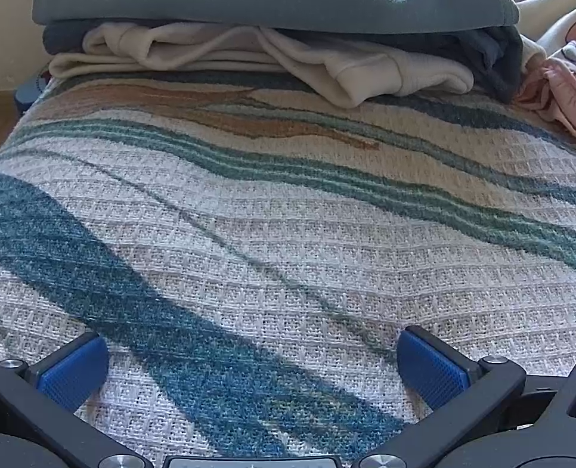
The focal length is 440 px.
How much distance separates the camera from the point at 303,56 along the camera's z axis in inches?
8.73

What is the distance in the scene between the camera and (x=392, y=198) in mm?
185

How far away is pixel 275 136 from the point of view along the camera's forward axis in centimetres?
20.8

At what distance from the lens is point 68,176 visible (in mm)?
183

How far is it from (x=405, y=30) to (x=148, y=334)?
0.18 metres

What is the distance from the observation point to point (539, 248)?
17.0 centimetres

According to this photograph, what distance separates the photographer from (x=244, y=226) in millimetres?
173

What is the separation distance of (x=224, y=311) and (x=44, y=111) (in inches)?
7.19

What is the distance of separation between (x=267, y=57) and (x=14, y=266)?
17.3 centimetres

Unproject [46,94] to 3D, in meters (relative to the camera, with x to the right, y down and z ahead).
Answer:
(-0.162, -0.095, 0.259)

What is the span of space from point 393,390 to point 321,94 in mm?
153

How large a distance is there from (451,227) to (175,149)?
12.6 centimetres

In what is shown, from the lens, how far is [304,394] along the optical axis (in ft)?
0.44

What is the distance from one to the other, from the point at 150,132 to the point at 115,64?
8.3 cm

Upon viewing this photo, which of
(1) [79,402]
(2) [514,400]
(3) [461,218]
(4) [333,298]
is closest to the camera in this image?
(2) [514,400]

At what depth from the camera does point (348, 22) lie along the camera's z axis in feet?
0.66

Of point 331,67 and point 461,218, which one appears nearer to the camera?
point 461,218

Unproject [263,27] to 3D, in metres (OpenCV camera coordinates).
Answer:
(-0.012, -0.115, 0.229)

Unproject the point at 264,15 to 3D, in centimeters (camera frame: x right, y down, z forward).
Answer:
(-1.1, -11.5, 21.4)

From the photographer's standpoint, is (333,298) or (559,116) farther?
(559,116)

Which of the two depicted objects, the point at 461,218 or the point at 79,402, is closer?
the point at 79,402

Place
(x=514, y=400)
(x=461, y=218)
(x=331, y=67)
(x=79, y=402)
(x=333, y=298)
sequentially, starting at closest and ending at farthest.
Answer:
(x=514, y=400) → (x=79, y=402) → (x=333, y=298) → (x=461, y=218) → (x=331, y=67)

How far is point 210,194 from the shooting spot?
0.18m
